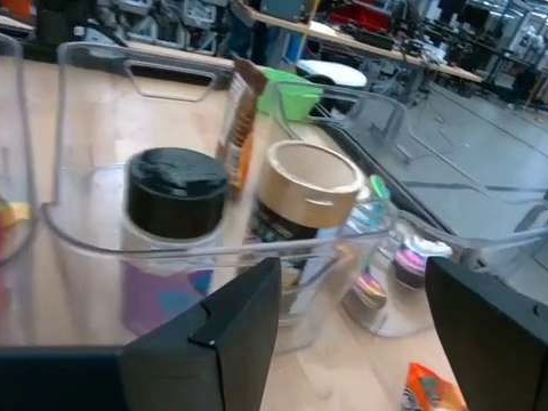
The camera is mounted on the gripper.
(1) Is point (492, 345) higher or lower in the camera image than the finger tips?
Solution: In the camera image, point (492, 345) appears lower than the finger tips.
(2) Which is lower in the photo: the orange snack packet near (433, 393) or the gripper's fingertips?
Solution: The orange snack packet near (433, 393) is lower in the photo.
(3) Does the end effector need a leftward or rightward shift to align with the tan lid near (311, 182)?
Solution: Going by the photo, left.
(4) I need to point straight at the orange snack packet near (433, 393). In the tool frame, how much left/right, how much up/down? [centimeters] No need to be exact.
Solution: It's 6 cm to the right and 14 cm down in the gripper's frame.
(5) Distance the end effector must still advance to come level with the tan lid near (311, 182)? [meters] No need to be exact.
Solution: Still 0.10 m.
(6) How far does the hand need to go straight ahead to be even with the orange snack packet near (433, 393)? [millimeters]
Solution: Approximately 82 mm.
